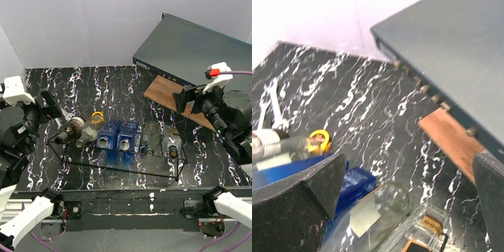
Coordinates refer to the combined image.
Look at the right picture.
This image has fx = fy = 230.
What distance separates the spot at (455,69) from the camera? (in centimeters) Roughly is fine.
29
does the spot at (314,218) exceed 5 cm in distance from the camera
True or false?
true
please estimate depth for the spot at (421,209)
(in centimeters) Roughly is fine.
46
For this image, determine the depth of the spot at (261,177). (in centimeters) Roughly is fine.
39
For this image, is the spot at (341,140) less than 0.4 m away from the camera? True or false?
false
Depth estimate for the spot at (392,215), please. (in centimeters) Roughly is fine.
46
